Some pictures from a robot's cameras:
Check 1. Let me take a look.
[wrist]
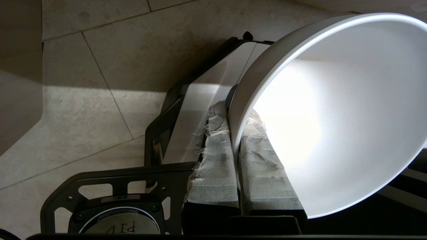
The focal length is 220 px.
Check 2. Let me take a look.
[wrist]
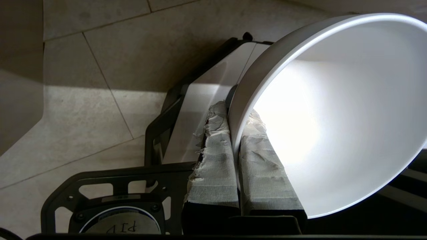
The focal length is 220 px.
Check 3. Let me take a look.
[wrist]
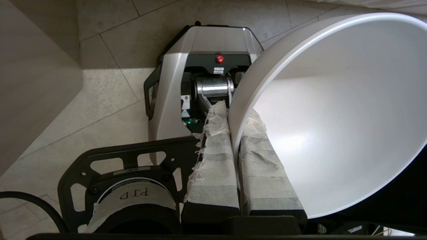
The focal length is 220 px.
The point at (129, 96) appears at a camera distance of 103 centimeters.
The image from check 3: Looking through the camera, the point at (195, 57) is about 82 centimeters away.
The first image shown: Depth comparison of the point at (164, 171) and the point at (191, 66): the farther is the point at (191, 66).
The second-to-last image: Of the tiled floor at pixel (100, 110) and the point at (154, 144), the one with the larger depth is the tiled floor at pixel (100, 110).
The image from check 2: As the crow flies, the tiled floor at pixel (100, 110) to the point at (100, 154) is 14 centimeters.
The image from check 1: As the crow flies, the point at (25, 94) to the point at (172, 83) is 35 centimeters.
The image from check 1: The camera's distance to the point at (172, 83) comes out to 67 centimeters.
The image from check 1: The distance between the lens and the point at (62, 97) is 59 centimeters.
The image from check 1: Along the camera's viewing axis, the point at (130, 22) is 57 centimeters out.
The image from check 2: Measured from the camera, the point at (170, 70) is 65 centimeters away.
